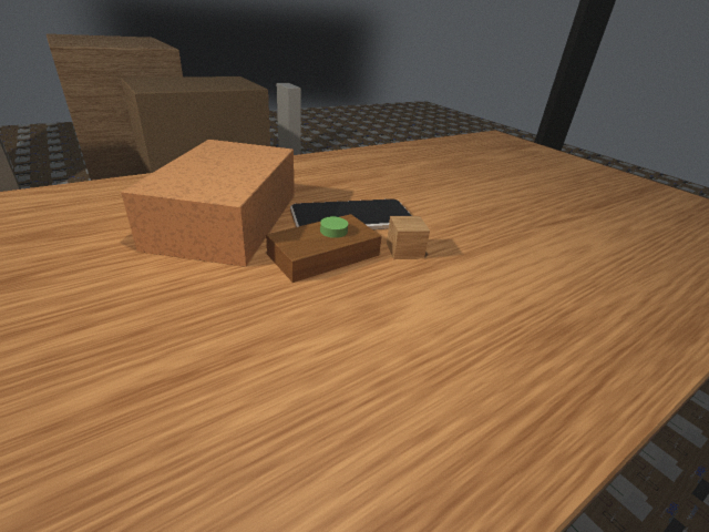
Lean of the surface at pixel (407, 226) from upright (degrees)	88 degrees
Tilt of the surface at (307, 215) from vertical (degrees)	90 degrees
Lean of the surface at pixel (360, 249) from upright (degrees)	0 degrees
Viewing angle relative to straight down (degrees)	57 degrees
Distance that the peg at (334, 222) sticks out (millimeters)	10 millimetres
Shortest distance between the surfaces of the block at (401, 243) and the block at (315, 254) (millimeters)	14 millimetres
